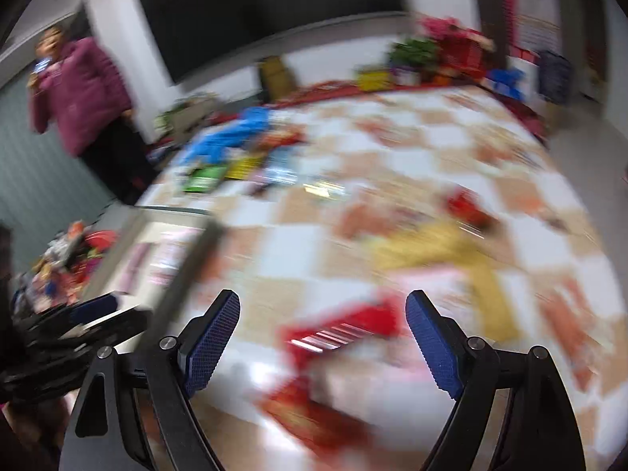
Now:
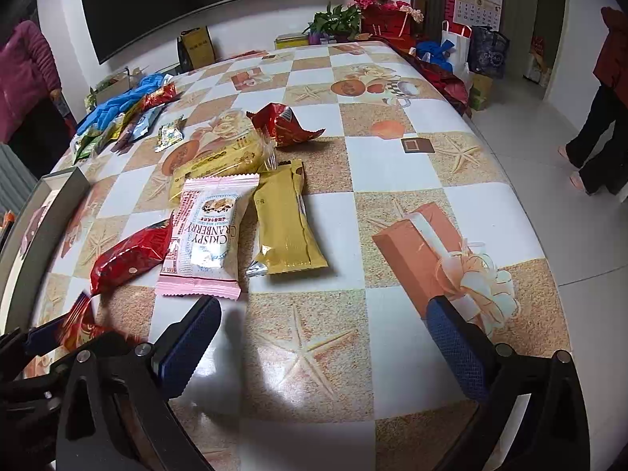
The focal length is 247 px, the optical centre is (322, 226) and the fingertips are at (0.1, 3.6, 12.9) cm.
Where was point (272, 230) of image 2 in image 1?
[490, 312]
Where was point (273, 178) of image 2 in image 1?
[477, 264]
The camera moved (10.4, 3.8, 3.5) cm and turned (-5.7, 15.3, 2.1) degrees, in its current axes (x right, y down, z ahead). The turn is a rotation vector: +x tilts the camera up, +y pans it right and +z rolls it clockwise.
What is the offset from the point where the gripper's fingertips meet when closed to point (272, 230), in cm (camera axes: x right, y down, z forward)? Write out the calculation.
In image 1: (490, 312)
Lens distortion: too large to triangulate
Depth by eye ~ 12.5 cm
Right of the camera = (x - centre x) * depth / focal length = (272 - 322) * 12.5 / 247 = -2.5 cm
Down from the camera = (y - centre y) * depth / focal length = (230 - 226) * 12.5 / 247 = 0.2 cm
Offset = (right, down, depth) - fingertips = (-2.5, 0.2, 12.5) - (0.1, 3.6, 12.9) = (-2.6, -3.4, -0.4) cm
Between the fingers? no
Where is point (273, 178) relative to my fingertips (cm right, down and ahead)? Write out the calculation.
In image 1: (477, 264)
Lens distortion: too large to triangulate
Depth by eye ~ 15.3 cm
Right of the camera = (x - centre x) * depth / focal length = (273 - 322) * 15.3 / 247 = -3.0 cm
Down from the camera = (y - centre y) * depth / focal length = (178 - 226) * 15.3 / 247 = -3.0 cm
Offset = (right, down, depth) - fingertips = (-3.0, -3.0, 15.3) - (0.1, 3.6, 12.9) = (-3.1, -6.6, 2.4) cm
Between the fingers? no
